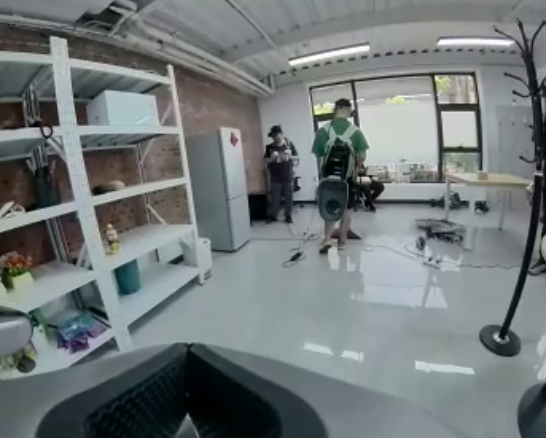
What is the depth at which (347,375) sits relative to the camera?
3.384 feet

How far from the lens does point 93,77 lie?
1045 mm

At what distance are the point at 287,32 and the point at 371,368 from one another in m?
3.43

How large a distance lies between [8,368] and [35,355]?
160mm

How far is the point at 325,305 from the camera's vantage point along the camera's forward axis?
5.293ft

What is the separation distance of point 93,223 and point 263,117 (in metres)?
4.37

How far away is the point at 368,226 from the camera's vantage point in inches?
129.03

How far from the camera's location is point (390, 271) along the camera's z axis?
80.35 inches

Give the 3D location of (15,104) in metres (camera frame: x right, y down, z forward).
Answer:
(-1.509, -0.787, 0.868)

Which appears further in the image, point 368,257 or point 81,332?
point 368,257

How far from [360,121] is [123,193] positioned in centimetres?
442.1

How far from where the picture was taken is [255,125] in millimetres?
4539

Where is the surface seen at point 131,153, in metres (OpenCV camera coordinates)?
(-1.175, -0.592, 1.795)

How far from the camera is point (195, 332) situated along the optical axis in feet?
4.32

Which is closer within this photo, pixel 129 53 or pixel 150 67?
pixel 129 53

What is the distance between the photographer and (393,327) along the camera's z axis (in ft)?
4.42

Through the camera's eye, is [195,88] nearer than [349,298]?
No

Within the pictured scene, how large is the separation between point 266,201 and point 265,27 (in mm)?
2430

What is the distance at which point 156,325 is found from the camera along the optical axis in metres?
1.35

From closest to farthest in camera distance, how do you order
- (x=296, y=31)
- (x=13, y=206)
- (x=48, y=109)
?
(x=13, y=206)
(x=48, y=109)
(x=296, y=31)

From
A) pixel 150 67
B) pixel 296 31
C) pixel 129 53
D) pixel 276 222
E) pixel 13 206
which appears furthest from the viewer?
pixel 276 222

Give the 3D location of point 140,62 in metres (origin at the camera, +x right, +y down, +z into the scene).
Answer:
(-1.179, -1.588, 1.920)

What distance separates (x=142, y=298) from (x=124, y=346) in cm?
35.6
